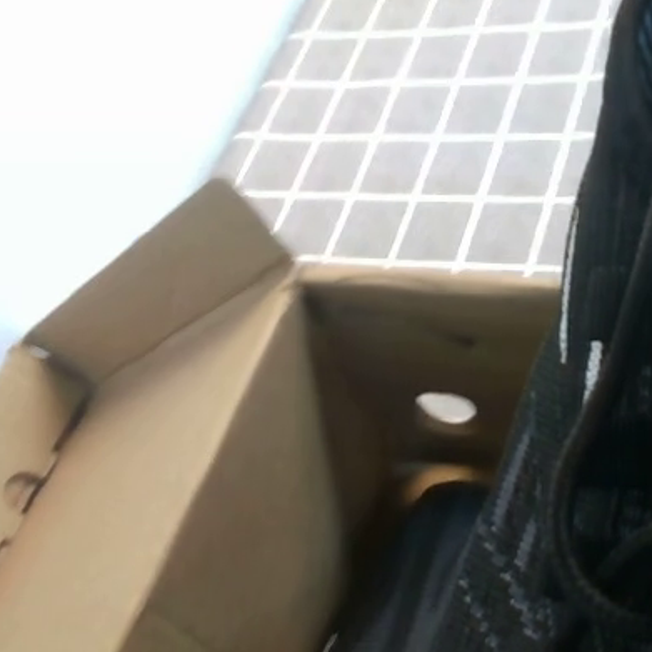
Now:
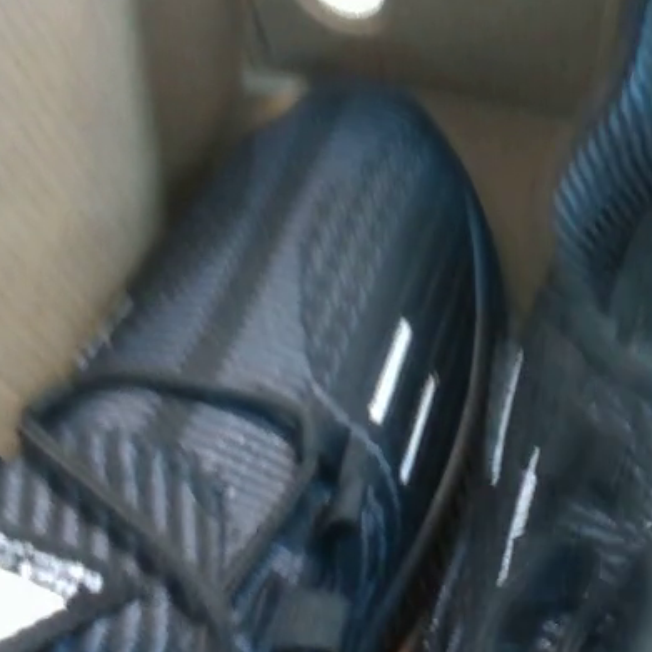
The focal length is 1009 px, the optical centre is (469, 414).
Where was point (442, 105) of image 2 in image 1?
hidden
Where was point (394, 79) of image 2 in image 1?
[487, 460]
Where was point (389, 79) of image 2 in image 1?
[484, 460]
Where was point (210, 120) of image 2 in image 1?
[373, 501]
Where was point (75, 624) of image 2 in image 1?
out of view
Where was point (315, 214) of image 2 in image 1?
[440, 578]
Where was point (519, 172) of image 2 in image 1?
hidden
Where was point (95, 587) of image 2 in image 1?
out of view
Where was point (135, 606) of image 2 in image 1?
out of view
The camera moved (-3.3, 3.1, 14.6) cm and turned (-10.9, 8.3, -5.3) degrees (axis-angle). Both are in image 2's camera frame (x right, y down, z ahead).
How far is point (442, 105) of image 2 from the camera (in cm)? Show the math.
Same point in image 1: hidden, so can't triangulate
Depth by eye ≈ 29.1 cm
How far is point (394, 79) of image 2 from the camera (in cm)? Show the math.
Same point in image 1: (487, 460)
Lens distortion: small
Corrected for the turn = (487, 460) rotated by (10.9, -8.3, 5.3) degrees = (344, 261)
Shift in y = 261 - 79 = 182 px
Pixels from centre = 261 - 414 = -153 px
Depth = (focal length × move down - pixels from centre × move ahead) / shift = (1009 × 3.1 - (-153) × 14.6) / 182 = (3127.9 - (-2233.8)) / 182 = 5361.7 / 182 = 29.5 cm
